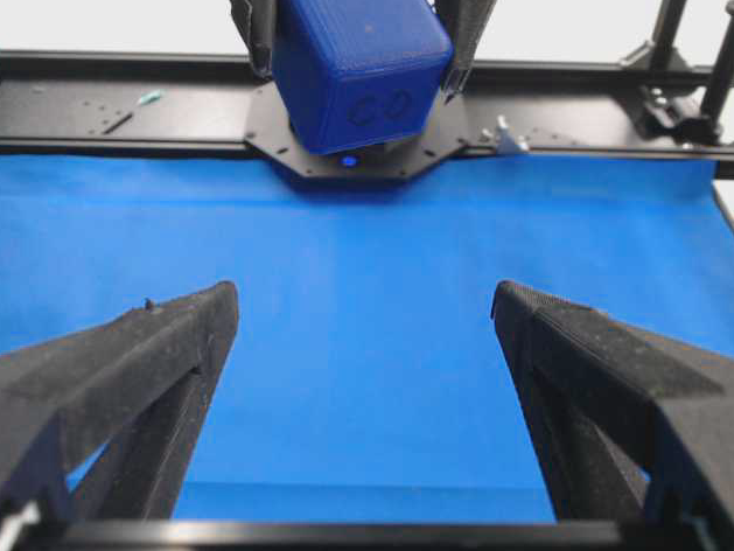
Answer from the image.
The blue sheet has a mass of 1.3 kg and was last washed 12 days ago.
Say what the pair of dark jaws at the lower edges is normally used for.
Gripping and holding objects
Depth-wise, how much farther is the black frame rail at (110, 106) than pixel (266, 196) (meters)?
0.108
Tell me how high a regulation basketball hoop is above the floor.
A regulation basketball hoop is about 3.05 metres (10 feet) above the floor.
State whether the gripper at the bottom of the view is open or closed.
Open
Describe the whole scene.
A flat work surface covered in blue material is seen between two dark gripper fingers. Black rails run along the far side, and a blue block-shaped part with raised or engraved markings hangs at the top, above a dark plate. The background beyond the rails is pale.
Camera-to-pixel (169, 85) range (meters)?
0.761
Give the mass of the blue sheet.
The blue sheet has a mass of 1.3 kg.
